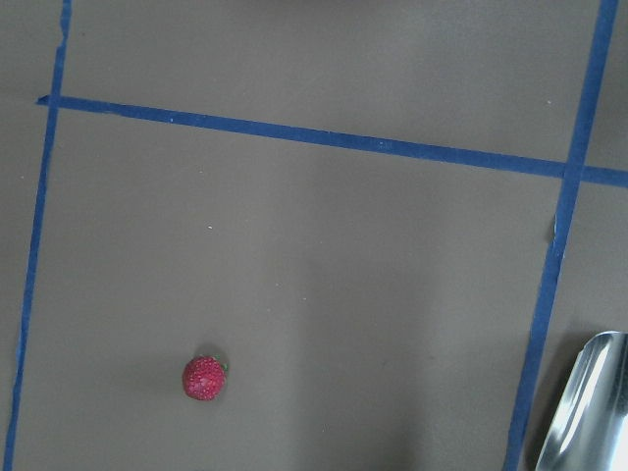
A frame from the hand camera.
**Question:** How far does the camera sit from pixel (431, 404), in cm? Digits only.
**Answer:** 31.4

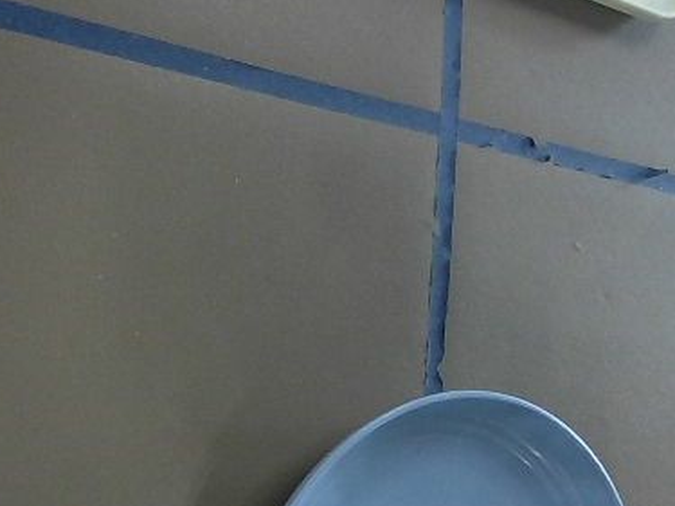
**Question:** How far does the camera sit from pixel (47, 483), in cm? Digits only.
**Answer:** 26.3

